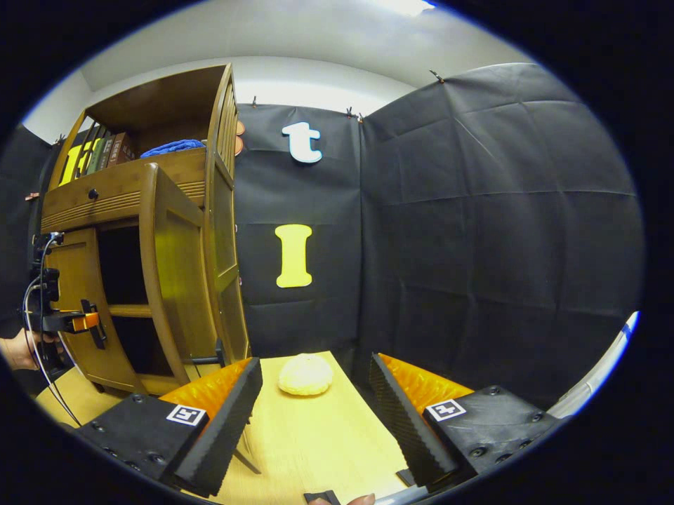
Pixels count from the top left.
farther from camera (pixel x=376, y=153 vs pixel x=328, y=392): Pixel x=376, y=153
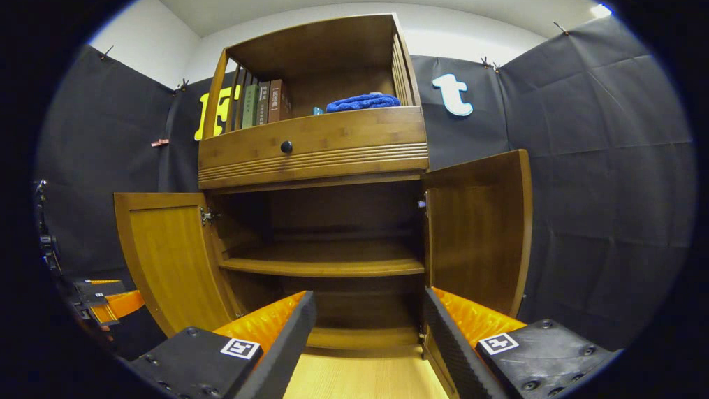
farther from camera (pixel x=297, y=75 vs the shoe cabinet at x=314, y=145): Pixel x=297, y=75
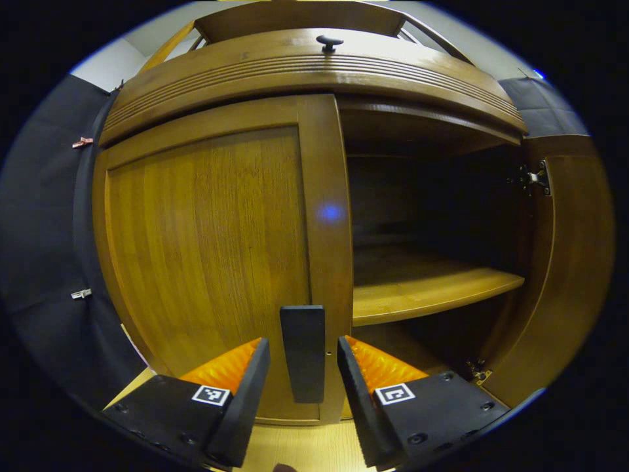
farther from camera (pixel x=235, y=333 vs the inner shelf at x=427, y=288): The inner shelf at x=427, y=288
